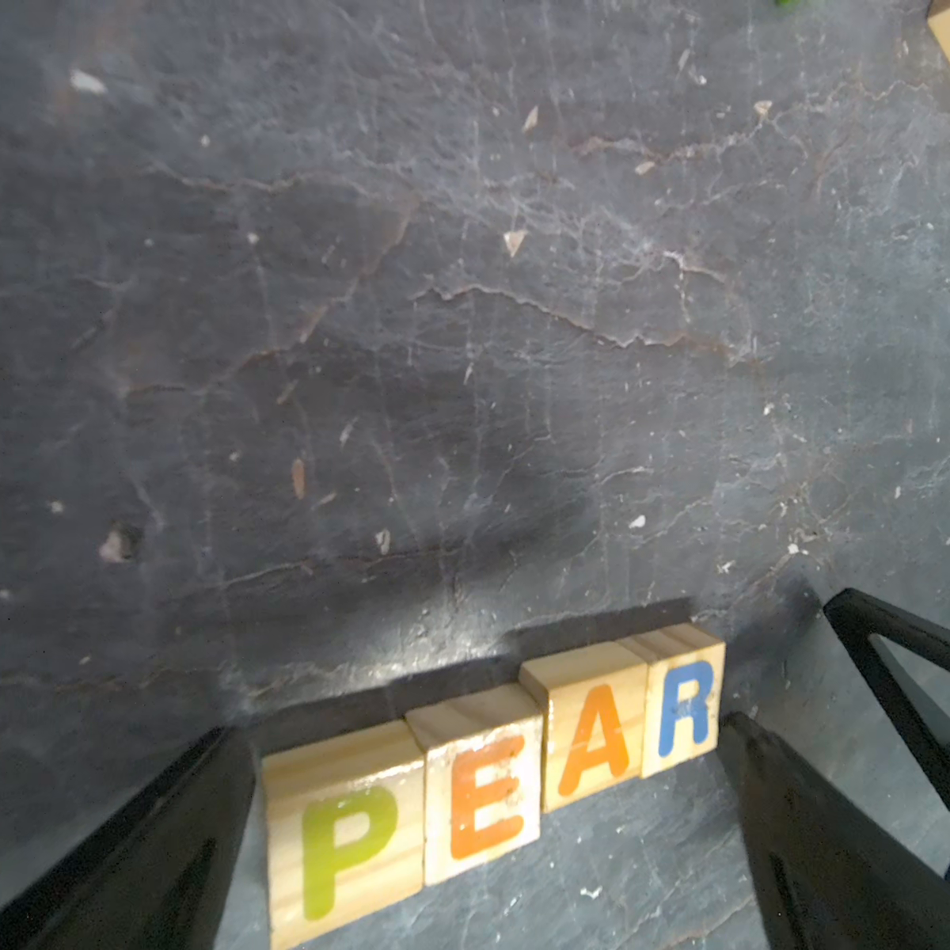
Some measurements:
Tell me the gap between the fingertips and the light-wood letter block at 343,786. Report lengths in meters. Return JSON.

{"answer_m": 0.029}

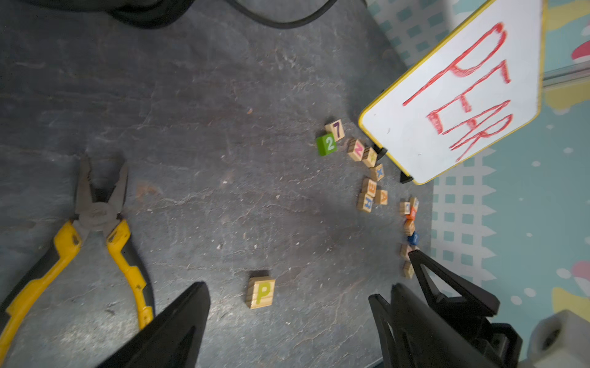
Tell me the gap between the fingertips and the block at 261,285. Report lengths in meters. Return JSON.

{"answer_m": 0.177}

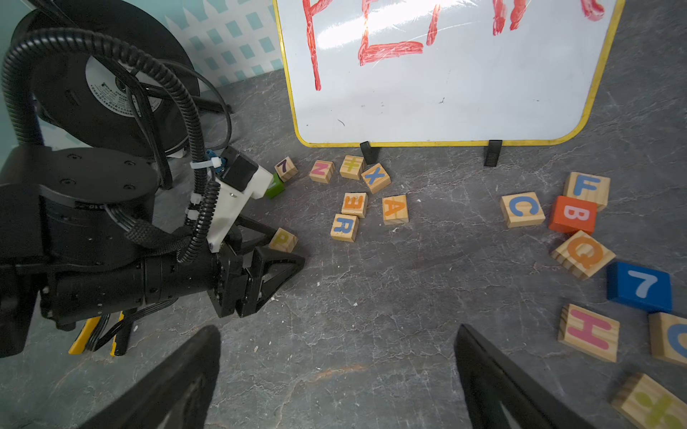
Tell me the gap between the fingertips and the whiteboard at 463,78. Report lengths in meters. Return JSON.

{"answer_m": 0.290}

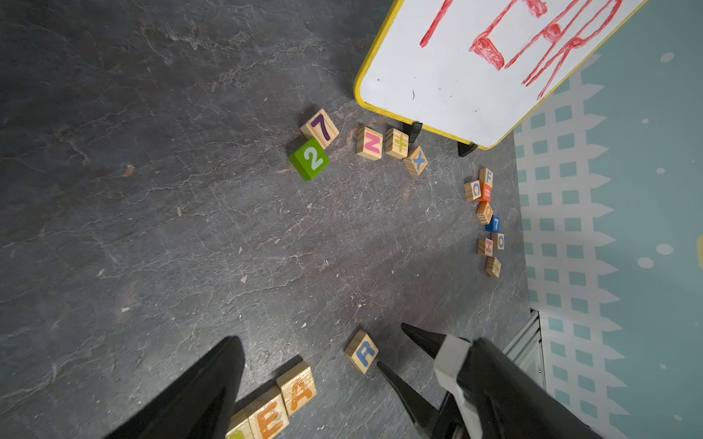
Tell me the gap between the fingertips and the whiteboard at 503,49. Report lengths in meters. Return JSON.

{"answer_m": 0.355}

